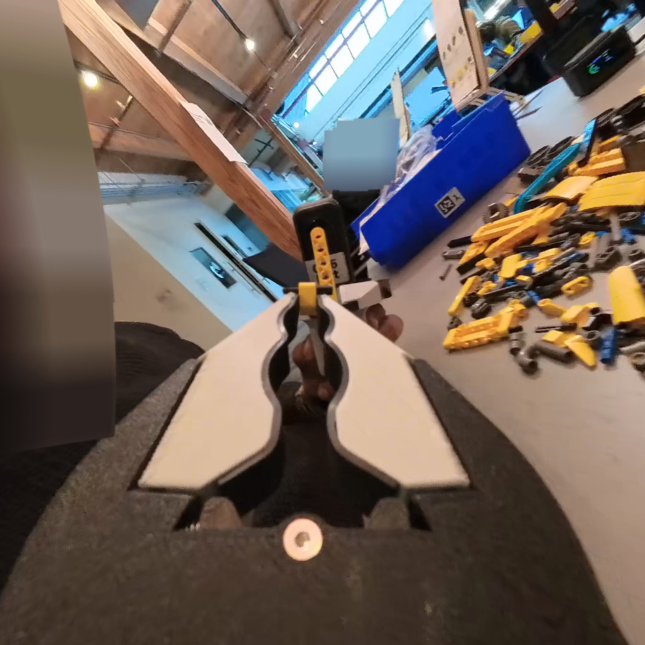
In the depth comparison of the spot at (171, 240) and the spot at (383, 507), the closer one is the spot at (383, 507).
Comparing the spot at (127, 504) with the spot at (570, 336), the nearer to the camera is the spot at (127, 504).
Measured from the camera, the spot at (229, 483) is 2.5 inches away.
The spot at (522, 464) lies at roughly 2.7 inches from the camera.
